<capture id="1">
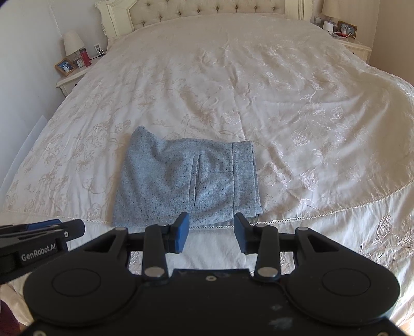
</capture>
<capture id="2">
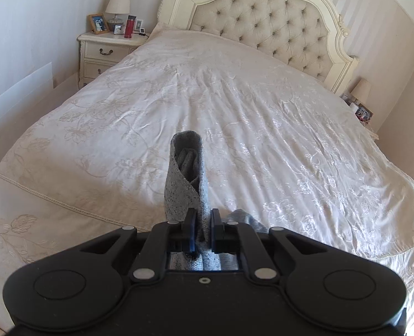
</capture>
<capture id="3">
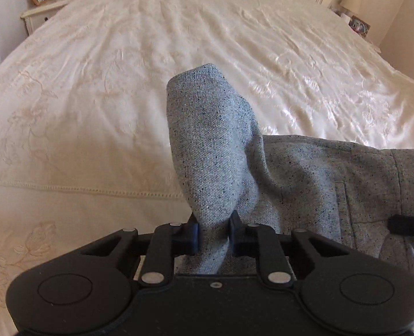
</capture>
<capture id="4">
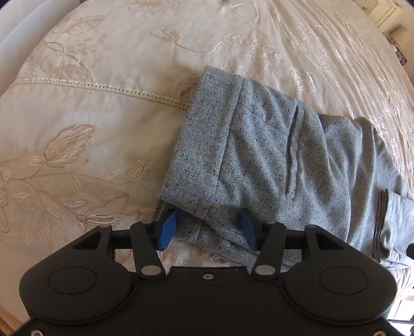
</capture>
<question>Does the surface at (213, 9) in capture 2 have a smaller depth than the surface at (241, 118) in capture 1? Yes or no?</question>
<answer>no</answer>
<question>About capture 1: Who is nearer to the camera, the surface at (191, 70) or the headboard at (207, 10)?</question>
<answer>surface at (191, 70)</answer>
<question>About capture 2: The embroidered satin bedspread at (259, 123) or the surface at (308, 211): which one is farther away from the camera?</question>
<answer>embroidered satin bedspread at (259, 123)</answer>
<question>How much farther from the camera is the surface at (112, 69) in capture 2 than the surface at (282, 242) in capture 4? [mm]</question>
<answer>612</answer>
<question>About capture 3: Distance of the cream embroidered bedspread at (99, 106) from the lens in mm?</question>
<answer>310</answer>
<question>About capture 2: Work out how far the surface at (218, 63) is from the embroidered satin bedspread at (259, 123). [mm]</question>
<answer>591</answer>
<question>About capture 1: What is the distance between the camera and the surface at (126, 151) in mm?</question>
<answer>448</answer>
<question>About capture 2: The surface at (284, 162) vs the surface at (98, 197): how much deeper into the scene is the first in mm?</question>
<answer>263</answer>
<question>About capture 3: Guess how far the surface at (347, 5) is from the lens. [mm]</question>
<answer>1188</answer>
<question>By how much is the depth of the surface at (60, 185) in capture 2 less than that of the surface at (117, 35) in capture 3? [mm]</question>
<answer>140</answer>
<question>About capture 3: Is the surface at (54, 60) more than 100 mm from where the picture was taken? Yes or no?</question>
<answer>yes</answer>
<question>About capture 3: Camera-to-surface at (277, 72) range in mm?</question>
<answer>451</answer>
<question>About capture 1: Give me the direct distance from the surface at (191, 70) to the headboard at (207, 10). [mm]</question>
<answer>1053</answer>
